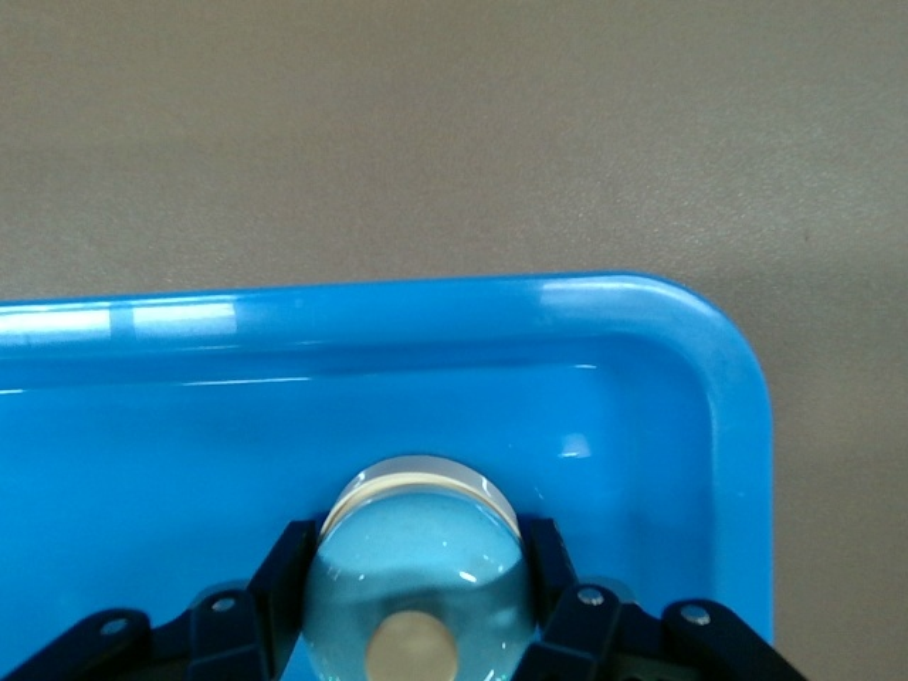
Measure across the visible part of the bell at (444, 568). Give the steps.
Physical size ~ 5.2 cm
Opposite edges: (311, 568), (527, 568)
Size in the image = 527 - 311 = 216 px
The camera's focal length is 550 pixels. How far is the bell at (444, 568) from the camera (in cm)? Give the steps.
Distance = focal length * physical size / size in the image = 550 * 5.2 / 216 = 13.2 cm
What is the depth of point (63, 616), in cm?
16.0
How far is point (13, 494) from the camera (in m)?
0.157
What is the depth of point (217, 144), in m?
0.151
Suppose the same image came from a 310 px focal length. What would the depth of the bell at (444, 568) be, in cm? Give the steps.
Distance = focal length * physical size / size in the image = 310 * 5.2 / 216 = 7.5 cm
